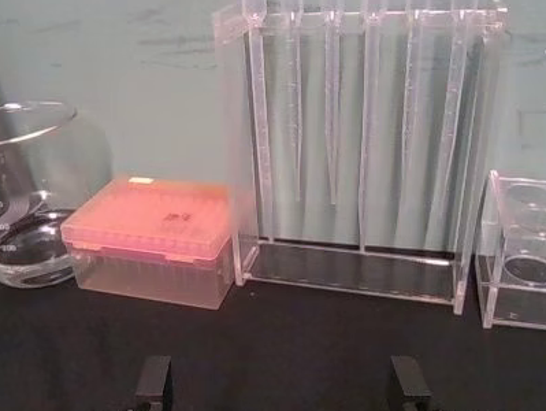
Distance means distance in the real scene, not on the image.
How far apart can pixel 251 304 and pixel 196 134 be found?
0.14 m

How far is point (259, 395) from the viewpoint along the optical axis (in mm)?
298

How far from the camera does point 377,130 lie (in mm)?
377

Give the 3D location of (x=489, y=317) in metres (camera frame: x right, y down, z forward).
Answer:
(0.133, 0.069, 0.336)

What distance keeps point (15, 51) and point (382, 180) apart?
0.30m

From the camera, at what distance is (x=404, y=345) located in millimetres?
327

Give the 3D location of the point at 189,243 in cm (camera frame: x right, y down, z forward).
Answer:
(-5.4, 2.4, 34.8)

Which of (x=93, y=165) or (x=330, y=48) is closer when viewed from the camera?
(x=330, y=48)

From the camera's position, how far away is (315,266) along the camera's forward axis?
403 mm

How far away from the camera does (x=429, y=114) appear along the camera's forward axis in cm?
36.2

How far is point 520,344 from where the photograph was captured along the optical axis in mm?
323

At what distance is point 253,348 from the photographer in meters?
0.33

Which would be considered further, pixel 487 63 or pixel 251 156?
pixel 251 156

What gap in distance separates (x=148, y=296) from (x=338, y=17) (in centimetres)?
22.5

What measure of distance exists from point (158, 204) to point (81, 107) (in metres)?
0.11

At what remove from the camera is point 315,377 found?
309 mm

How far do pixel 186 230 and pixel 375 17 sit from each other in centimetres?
18.0

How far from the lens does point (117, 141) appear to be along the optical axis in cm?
43.8

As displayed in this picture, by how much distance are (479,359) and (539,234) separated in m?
0.08

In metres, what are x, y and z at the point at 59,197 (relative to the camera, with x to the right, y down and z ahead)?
(-0.151, -0.005, 0.376)
